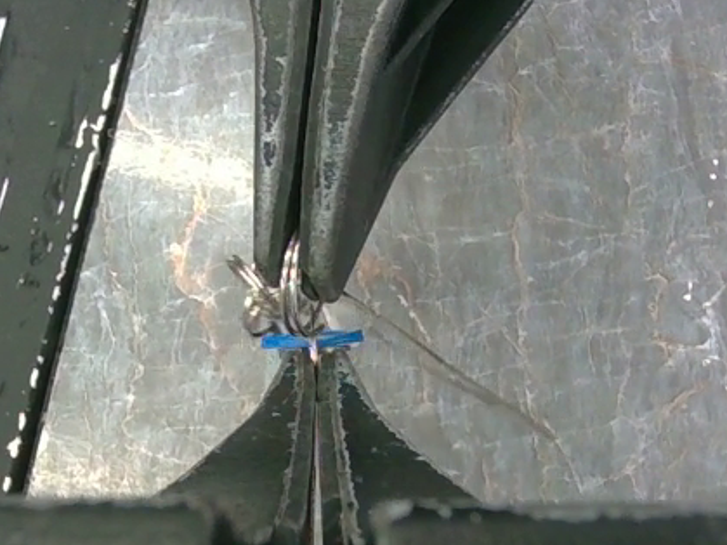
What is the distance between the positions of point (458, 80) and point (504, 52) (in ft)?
0.813

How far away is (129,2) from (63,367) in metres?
0.184

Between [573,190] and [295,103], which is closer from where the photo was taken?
[295,103]

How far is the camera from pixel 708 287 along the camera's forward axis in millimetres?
364

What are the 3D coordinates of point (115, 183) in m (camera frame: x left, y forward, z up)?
(0.121, 0.360, 0.044)

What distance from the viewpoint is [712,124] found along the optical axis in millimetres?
375

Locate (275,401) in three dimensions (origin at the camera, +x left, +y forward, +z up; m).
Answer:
(0.014, 0.114, -0.020)

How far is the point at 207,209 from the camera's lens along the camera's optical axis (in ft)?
1.182

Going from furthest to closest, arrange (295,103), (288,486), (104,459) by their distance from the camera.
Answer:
(104,459), (295,103), (288,486)

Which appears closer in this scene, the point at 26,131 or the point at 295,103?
the point at 295,103

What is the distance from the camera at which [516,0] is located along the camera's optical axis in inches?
5.84

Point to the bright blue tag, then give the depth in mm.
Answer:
[313,344], 138 mm

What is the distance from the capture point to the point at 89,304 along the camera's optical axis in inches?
13.84

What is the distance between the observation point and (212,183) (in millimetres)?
362

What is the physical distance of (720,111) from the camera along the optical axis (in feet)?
1.235

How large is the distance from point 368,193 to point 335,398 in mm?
36

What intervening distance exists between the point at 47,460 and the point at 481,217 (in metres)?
0.234

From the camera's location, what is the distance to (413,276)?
1.178ft
